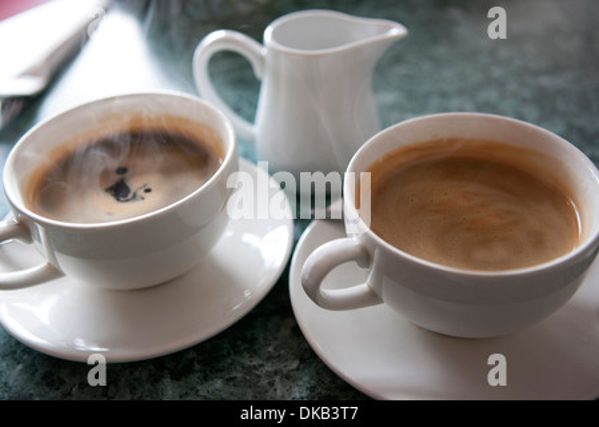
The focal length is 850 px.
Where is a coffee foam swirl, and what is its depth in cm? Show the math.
Location: (471, 206)
Opposite edges: (372, 187), (578, 224)
Size in the image = sqrt((578 - 372)^2 + (224 - 187)^2) = 209 px
Physical size ≈ 8.0 cm
Depth = focal length * physical size / size in the image = 850 * 8.0 / 209 = 32.5 cm
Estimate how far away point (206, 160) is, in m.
0.36
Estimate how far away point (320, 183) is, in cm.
37.9
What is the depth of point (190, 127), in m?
0.36
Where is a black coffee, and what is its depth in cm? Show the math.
Location: (122, 176)
Opposite edges: (28, 198), (218, 155)
Size in the image = sqrt((218 - 28)^2 + (198 - 155)^2) = 195 px
Physical size ≈ 8.2 cm
Depth = focal length * physical size / size in the image = 850 * 8.2 / 195 = 35.7 cm
